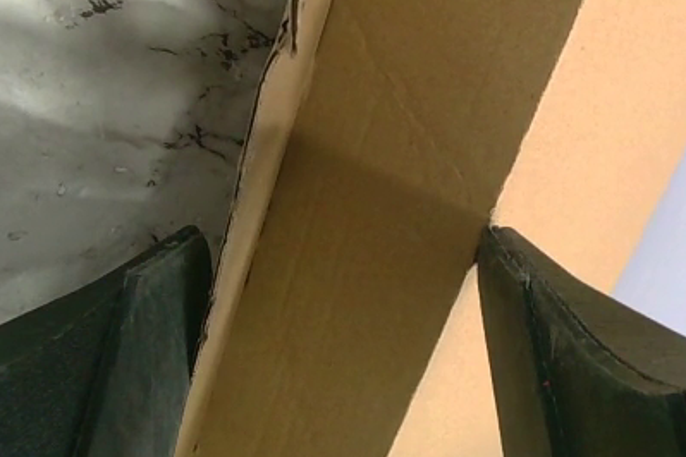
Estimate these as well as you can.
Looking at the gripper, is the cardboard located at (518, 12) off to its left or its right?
right

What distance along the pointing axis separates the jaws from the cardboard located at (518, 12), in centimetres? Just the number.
2.4

